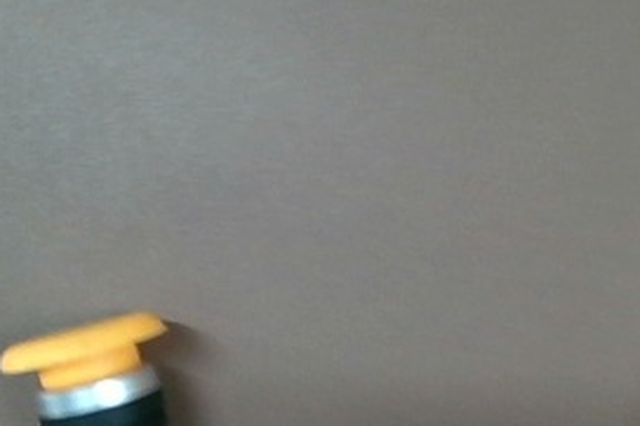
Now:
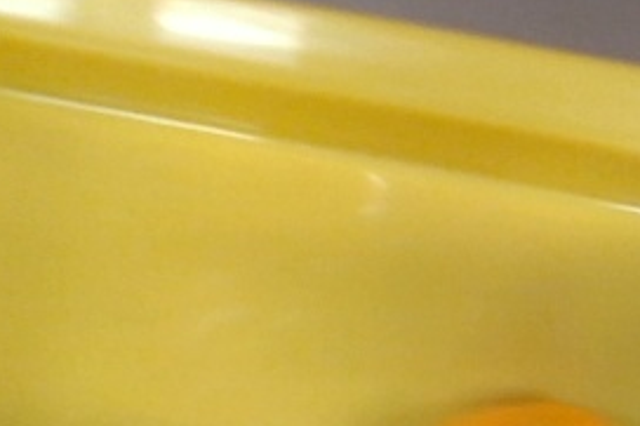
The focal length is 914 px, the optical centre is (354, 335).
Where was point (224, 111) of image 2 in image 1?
out of view
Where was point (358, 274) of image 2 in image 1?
out of view
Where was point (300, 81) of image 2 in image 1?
out of view
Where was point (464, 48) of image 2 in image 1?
out of view
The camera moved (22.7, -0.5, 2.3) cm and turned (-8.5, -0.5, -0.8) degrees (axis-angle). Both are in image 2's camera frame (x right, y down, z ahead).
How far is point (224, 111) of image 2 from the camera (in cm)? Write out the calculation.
In image 1: out of view, so can't triangulate
Estimated depth ~ 18.3 cm
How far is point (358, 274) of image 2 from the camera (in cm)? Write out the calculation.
In image 1: out of view, so can't triangulate
Estimated depth ~ 19.3 cm
